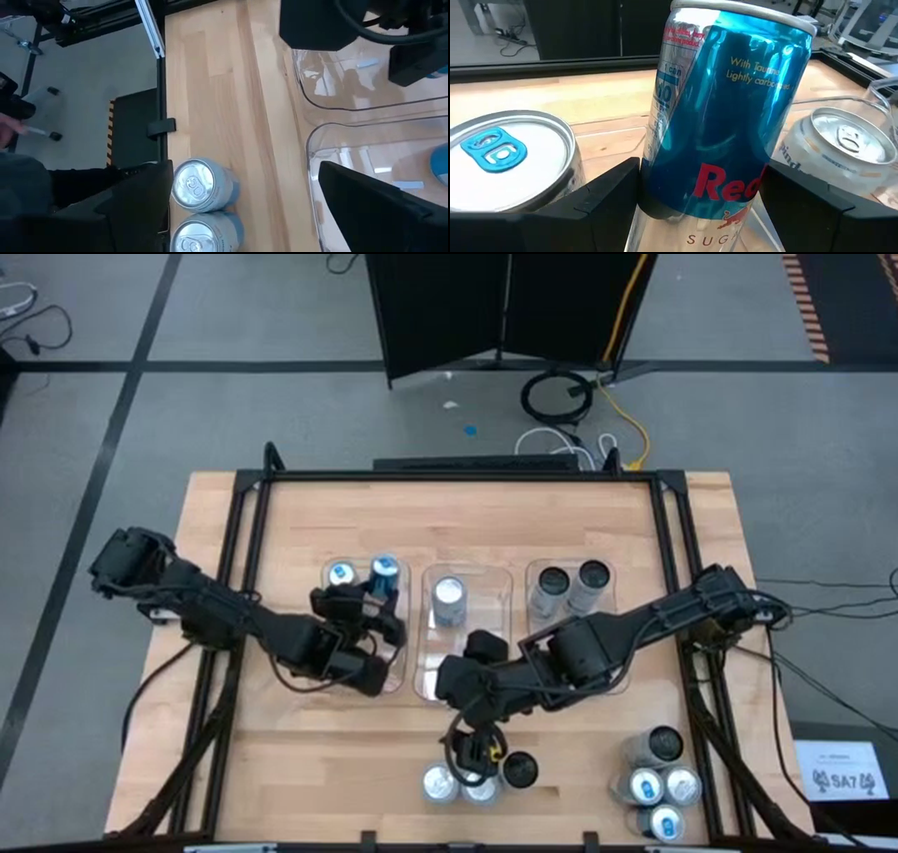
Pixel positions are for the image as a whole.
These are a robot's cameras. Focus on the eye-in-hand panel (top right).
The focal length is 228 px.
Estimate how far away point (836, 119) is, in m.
0.16
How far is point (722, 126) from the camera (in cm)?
7.1
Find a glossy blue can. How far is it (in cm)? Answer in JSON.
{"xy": [720, 119], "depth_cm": 7.0}
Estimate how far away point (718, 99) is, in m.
0.07
